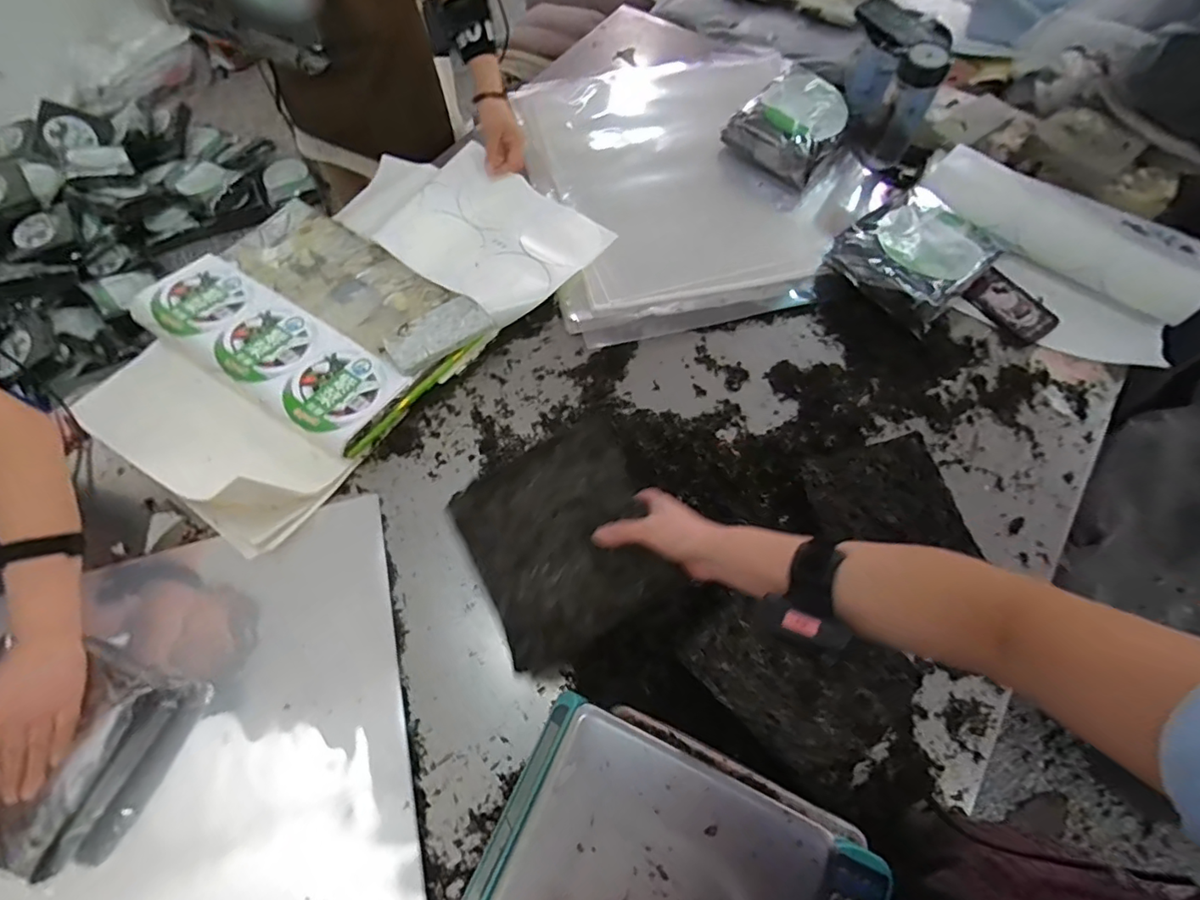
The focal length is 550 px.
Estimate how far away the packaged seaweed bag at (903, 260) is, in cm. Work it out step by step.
Endpoints: (865, 215), (963, 293)
Real size ≈ 19.6 cm
Size in pixels = sqrt((963 - 865)^2 + (293 - 215)^2) = 125 px
Depth = focal length * real size / size in pixels = 550 * 19.6 / 125 = 86.2 cm
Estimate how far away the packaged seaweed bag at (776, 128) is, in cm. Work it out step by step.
Endpoints: (827, 81), (755, 165)
Real size ≈ 20.3 cm
Size in pixels = sqrt((827 - 755)^2 + (165 - 81)^2) = 111 px
Depth = focal length * real size / size in pixels = 550 * 20.3 / 111 = 100.6 cm
